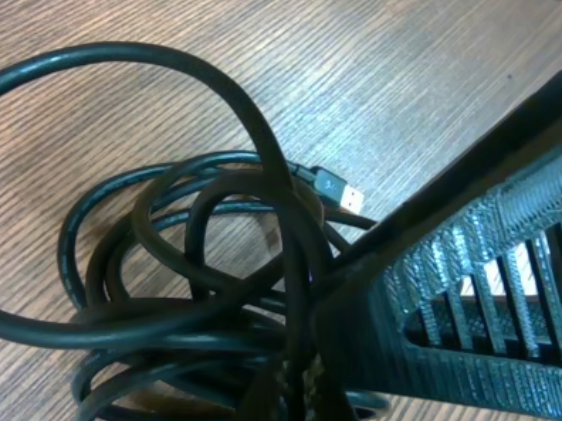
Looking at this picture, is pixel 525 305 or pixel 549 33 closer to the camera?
pixel 525 305

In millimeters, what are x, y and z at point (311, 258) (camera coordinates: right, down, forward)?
(7, 10, 99)

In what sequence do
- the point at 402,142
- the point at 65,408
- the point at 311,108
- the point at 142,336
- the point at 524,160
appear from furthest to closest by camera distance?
the point at 402,142 → the point at 311,108 → the point at 65,408 → the point at 142,336 → the point at 524,160

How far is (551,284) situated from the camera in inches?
2.84

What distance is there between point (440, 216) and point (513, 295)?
0.058ft

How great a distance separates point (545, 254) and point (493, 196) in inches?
0.52

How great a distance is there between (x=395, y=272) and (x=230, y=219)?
0.457 feet

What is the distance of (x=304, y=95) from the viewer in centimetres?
23.7

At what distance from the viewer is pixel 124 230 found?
176 mm

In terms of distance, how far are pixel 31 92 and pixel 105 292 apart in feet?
0.27

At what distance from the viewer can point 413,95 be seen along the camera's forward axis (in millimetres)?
273

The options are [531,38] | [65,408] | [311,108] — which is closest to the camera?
[65,408]

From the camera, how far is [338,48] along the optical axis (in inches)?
9.95

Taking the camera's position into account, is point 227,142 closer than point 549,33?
Yes

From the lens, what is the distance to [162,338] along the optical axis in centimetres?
10.7

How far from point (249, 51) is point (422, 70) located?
115 mm

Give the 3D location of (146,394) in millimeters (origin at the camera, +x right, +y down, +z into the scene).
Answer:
(-52, 71, 178)

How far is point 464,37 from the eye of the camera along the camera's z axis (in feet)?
0.99

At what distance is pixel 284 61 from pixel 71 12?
0.10 m

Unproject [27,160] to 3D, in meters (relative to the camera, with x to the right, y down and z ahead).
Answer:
(-0.095, -0.019, 0.176)

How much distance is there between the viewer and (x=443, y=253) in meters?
0.07

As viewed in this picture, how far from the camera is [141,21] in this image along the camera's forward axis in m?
0.20

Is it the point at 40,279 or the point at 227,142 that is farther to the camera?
the point at 227,142
